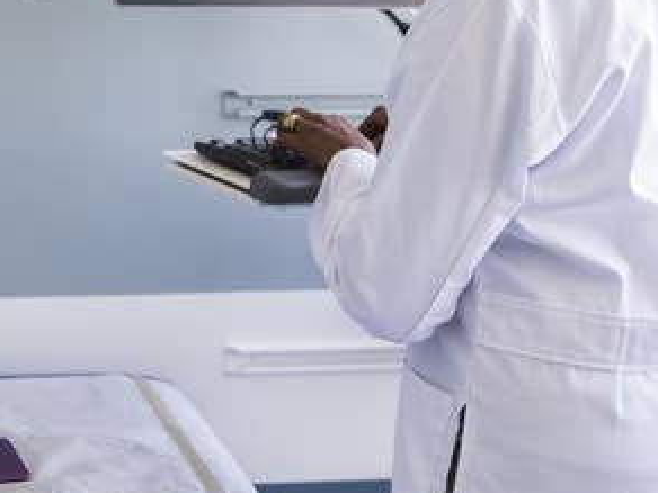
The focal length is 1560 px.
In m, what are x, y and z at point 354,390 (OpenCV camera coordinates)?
(0.05, 0.26, 2.86)

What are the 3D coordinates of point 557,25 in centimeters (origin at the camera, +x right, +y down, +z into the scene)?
(20, -19, 135)

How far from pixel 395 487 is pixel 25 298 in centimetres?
128

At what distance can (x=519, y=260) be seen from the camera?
56.3 inches

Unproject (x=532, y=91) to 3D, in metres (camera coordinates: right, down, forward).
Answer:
(0.17, -0.13, 1.33)

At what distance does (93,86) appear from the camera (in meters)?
2.68

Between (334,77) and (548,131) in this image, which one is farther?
(334,77)

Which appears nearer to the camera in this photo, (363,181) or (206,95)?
(363,181)

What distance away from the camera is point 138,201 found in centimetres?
273

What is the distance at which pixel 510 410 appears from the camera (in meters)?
1.44

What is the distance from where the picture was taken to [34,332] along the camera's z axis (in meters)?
2.71

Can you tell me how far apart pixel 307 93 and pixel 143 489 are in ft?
3.13

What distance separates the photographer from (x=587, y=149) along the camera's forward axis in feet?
4.52

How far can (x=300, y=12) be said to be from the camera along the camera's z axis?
2.75 m

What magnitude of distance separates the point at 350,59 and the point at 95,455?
3.15ft

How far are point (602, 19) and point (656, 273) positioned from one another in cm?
23

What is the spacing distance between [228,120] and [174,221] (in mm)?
203

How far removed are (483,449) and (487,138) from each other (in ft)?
0.97

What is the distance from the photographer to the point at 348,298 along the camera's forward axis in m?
1.50

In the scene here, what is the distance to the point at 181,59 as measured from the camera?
271cm
